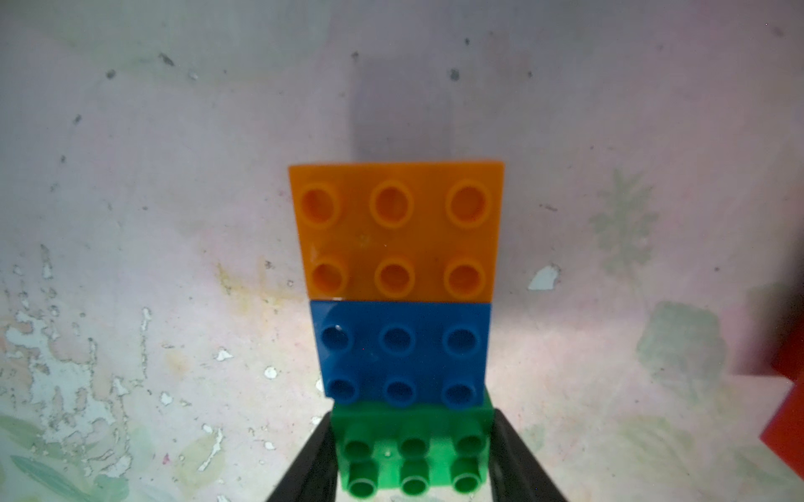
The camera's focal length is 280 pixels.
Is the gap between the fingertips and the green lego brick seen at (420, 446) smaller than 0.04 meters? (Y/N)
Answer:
Y.
